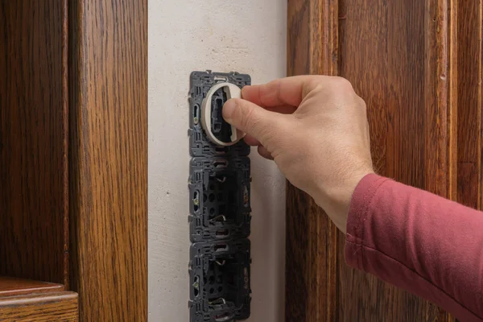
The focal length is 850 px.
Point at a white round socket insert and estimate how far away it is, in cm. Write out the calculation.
Pixel: (208, 113)
Opposite edges: (220, 83), (220, 145)
Size in the image = 145 − 83 = 62 px
Real size ≈ 5.1 cm
Distance from the camera = focal length × real size ÷ size in the image = 850 × 5.1 ÷ 62 = 69.9 cm
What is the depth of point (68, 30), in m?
0.622
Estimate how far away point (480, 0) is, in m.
0.630
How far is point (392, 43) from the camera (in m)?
0.668
